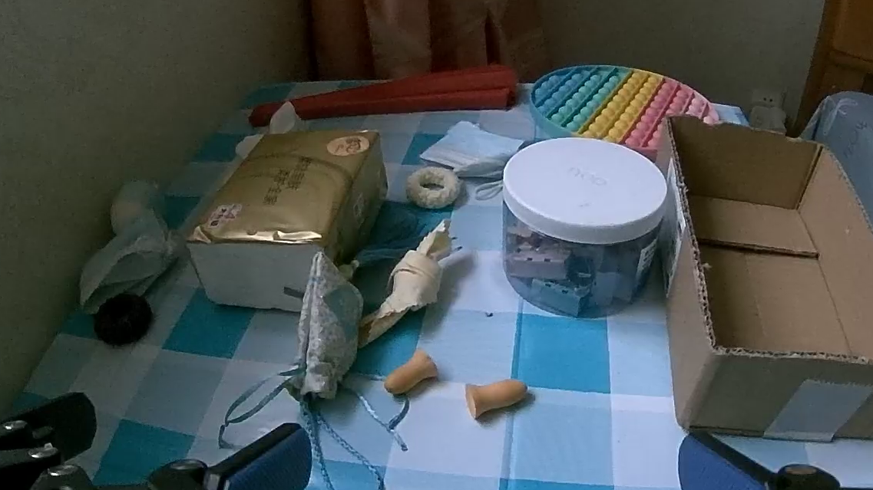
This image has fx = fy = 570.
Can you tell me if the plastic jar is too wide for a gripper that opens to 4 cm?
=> yes
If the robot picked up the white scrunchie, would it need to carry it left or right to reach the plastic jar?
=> right
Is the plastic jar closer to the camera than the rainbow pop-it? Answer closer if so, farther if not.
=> closer
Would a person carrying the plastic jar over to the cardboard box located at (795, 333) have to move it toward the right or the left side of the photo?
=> right
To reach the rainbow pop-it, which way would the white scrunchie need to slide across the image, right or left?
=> right
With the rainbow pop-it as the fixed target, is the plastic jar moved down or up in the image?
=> up
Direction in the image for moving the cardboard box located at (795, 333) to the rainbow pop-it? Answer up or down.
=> up
